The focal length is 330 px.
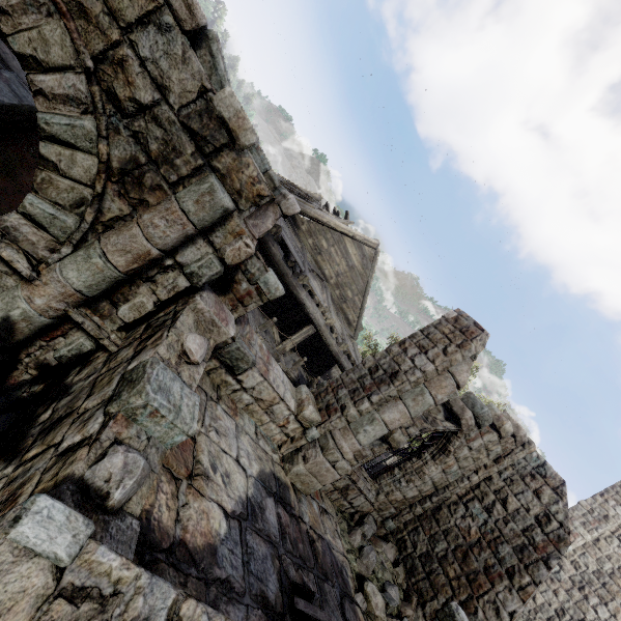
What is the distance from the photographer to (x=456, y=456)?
9626 millimetres

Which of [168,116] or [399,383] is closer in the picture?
[168,116]

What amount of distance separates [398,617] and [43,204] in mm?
10903

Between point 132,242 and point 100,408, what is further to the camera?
point 132,242

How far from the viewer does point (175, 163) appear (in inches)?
147

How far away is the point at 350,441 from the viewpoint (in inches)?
289

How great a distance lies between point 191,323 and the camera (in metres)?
4.37

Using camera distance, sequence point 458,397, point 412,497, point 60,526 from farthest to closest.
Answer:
point 412,497 > point 458,397 > point 60,526

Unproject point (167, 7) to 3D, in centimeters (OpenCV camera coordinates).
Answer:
(-132, -279, 316)

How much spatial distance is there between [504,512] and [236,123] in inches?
454

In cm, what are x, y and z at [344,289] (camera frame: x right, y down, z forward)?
(169, -98, 1615)

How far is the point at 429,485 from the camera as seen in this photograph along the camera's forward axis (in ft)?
33.0

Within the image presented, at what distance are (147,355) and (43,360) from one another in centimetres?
182

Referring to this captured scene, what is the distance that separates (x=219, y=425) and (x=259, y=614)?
8.48 feet

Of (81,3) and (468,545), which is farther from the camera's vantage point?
(468,545)

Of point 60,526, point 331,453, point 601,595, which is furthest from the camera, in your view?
point 601,595

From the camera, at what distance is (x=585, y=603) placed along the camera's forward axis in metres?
13.7

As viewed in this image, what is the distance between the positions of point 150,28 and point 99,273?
2468 millimetres

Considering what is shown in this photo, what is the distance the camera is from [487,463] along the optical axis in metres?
10.2

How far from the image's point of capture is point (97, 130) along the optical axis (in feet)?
11.1

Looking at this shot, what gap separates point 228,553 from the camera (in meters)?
4.09

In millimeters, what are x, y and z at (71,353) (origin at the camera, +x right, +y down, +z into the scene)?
(-3100, 560, 4362)

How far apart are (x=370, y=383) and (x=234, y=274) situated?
4252mm
